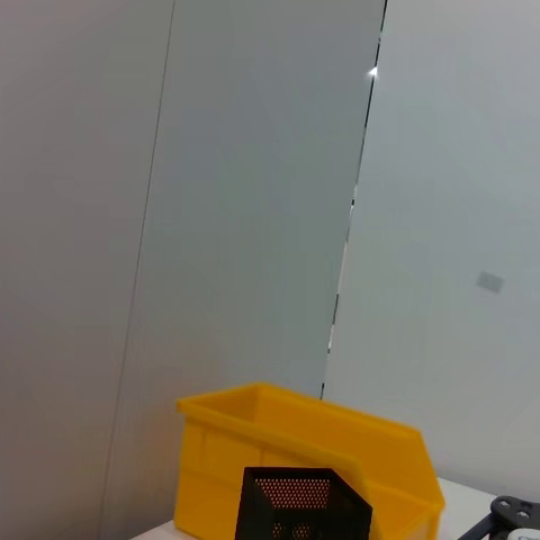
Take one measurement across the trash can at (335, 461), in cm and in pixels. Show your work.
Physical size ~ 22.6 cm
Endpoints: (180, 461), (430, 461)
Size in the image = 430 - 180 = 250 px
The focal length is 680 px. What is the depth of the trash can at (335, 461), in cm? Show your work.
Depth = focal length * physical size / size in the image = 680 * 22.6 / 250 = 61.5 cm
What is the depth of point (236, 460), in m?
0.584
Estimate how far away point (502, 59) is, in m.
0.872
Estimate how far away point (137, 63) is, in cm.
56.8
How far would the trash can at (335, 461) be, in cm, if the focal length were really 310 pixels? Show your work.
Depth = focal length * physical size / size in the image = 310 * 22.6 / 250 = 28.0 cm
